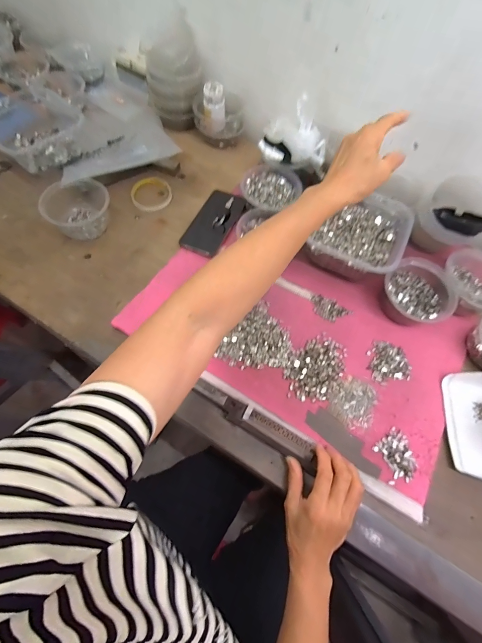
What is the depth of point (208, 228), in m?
0.589
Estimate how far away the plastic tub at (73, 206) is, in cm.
56.7
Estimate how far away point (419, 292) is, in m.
0.485
